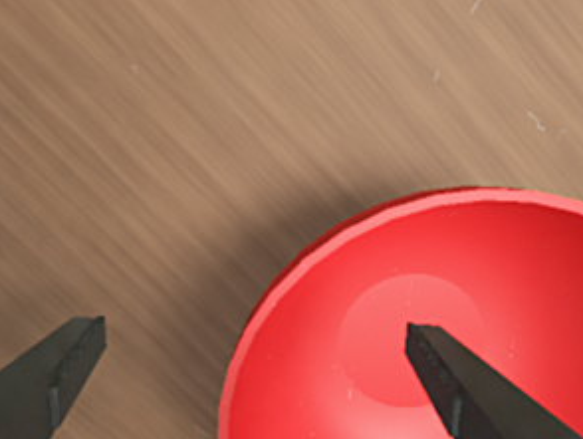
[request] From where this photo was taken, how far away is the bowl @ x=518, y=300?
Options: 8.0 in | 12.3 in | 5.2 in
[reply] 8.0 in
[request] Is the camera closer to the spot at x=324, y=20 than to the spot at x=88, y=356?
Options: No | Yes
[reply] No
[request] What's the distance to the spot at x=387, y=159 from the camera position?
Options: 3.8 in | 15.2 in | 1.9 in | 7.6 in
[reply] 7.6 in
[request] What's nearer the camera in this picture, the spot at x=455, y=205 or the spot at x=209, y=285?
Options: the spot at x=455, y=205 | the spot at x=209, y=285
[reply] the spot at x=455, y=205
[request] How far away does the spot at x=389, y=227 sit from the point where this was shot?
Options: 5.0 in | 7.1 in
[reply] 7.1 in
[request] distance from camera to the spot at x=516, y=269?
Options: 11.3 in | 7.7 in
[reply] 7.7 in
